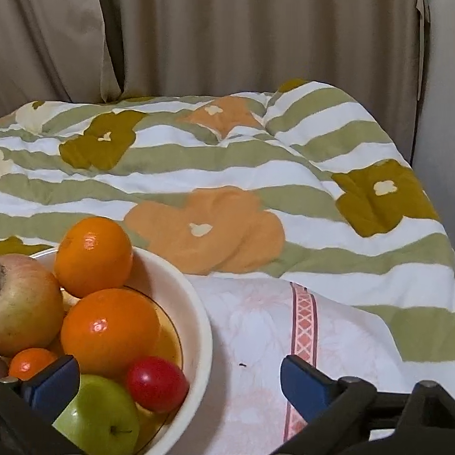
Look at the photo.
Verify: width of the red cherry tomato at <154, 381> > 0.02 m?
Yes.
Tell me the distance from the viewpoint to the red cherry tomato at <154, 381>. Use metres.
0.176 m.
